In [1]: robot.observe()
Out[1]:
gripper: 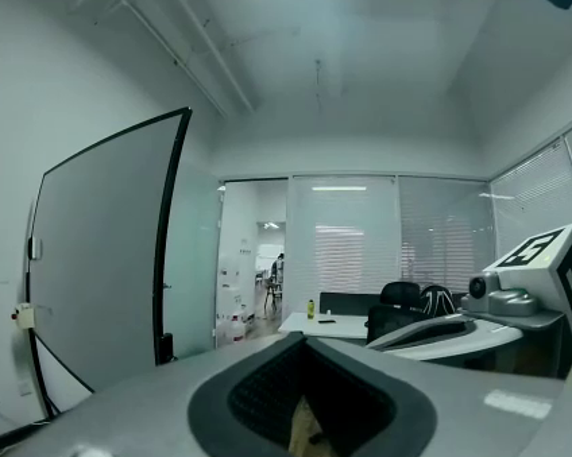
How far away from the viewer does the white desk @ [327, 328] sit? 1.69 m.
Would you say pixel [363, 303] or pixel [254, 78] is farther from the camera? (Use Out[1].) Pixel [254, 78].
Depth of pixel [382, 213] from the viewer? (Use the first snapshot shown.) 2.15 m.
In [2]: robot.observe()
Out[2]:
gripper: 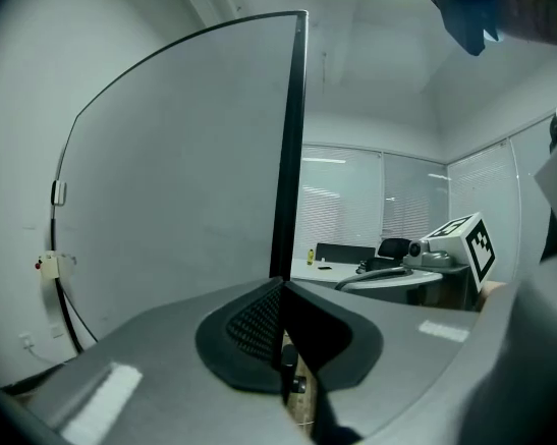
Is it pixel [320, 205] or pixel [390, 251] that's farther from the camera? Pixel [320, 205].
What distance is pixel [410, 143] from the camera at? 1.75 m.
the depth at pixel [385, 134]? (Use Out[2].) 1.81 m.
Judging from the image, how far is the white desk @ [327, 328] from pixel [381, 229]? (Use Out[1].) 1.22 m.
